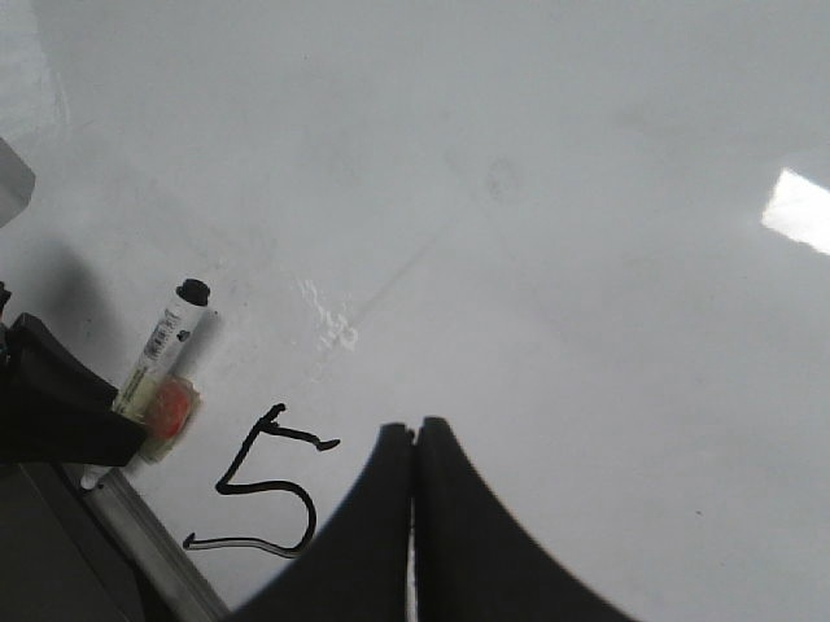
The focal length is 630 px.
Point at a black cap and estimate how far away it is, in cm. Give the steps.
Position in the image: (195, 292)
Endpoints: (177, 288), (208, 295)
Size in the image = sqrt((208 - 177)^2 + (295 - 288)^2) = 32 px
Real size ≈ 1.5 cm
Depth = focal length * real size / size in the image = 630 * 1.5 / 32 = 29.5 cm
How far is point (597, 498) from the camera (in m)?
0.246
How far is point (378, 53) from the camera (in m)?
0.335
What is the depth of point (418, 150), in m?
0.313
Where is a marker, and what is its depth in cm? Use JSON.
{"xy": [179, 318], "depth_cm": 30.8}
